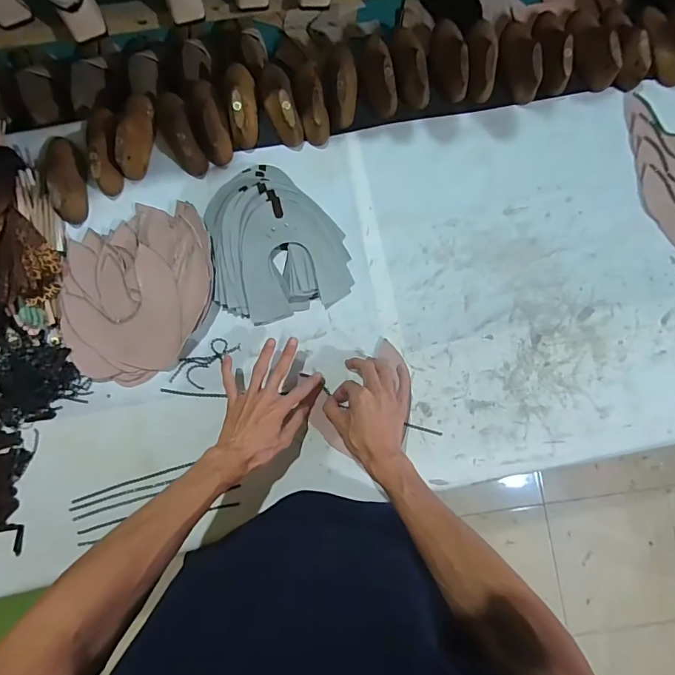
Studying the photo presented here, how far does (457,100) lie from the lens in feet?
2.239

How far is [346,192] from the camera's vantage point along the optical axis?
0.675m

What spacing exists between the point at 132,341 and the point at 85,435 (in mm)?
158

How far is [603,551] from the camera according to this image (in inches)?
54.28

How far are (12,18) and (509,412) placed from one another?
34.65 inches

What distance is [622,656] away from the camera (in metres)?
1.364

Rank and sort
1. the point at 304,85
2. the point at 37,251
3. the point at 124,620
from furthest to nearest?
the point at 304,85, the point at 37,251, the point at 124,620

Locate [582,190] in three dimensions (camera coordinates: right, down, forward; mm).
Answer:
(392, -234, 686)

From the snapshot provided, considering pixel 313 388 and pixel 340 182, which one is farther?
pixel 340 182

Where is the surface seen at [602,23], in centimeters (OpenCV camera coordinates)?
(43.3, -51.4, 70.6)

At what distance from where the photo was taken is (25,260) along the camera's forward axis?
0.578m

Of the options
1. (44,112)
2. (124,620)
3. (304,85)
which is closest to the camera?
(124,620)

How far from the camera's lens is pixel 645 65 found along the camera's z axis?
2.223ft

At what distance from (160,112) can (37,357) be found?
0.417m

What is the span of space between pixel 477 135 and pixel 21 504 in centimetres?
89.9

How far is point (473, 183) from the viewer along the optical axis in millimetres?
684

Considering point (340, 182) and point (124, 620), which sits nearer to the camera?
point (124, 620)

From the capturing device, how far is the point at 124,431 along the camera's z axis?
61.4 cm

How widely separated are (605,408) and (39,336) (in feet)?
2.809

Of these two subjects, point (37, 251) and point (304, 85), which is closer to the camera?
point (37, 251)

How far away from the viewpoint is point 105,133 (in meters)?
0.622

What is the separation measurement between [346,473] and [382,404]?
0.144m

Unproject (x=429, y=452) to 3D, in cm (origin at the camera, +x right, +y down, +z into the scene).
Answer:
(13.7, 17.2, 62.7)
